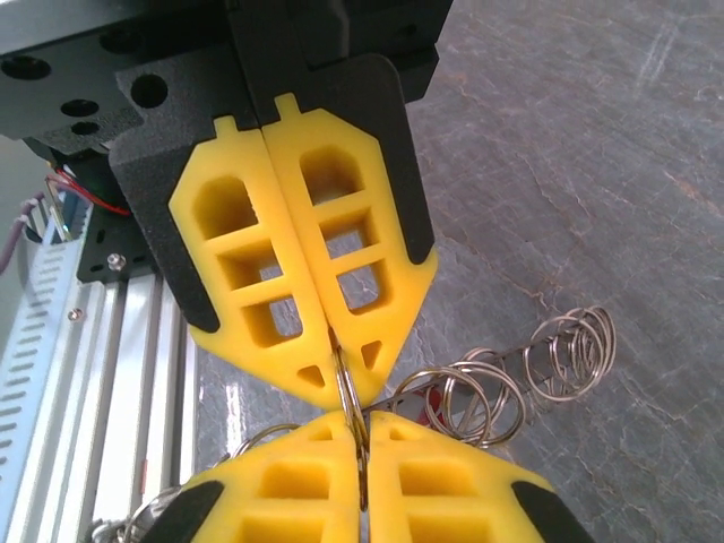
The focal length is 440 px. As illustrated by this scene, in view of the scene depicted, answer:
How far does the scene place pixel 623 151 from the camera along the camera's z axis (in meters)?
0.382

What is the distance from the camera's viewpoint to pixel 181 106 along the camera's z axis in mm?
79

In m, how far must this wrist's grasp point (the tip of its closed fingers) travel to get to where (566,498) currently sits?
0.199

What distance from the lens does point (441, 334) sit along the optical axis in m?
0.300

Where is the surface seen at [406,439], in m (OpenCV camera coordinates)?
(0.007, 0.031, 0.079)

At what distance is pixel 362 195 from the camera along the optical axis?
0.086m

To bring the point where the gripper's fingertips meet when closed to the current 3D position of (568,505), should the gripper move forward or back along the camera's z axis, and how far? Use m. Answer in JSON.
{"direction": "forward", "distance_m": 0.141}

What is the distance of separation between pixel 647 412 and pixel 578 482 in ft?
0.201

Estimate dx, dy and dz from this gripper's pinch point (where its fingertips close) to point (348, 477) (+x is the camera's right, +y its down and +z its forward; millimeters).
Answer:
(-3, -4, -27)

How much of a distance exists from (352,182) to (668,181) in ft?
1.196

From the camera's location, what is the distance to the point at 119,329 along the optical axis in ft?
1.096

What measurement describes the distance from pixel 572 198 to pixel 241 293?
336 mm

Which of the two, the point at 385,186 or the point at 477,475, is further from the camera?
the point at 385,186

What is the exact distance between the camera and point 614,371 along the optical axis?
0.272m

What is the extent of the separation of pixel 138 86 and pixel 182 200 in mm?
22

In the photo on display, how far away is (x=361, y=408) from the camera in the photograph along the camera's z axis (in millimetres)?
97

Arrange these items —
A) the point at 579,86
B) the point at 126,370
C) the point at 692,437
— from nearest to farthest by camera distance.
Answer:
1. the point at 692,437
2. the point at 126,370
3. the point at 579,86

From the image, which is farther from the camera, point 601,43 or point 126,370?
point 601,43

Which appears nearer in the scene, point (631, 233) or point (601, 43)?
point (631, 233)

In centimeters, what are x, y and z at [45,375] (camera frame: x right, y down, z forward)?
(-23.0, 7.7, 31.4)

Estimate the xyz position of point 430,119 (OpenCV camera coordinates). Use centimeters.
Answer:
(6.3, -14.6, 43.4)

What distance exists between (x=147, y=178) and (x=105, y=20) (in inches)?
1.01

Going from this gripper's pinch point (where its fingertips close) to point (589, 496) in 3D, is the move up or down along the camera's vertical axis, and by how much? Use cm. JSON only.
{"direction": "down", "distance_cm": 8.8}

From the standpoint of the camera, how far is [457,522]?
0.059m

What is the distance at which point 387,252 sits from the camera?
0.090 meters

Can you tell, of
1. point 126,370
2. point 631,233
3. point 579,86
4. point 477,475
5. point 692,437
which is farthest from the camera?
point 579,86

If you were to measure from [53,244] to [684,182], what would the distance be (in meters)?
0.539
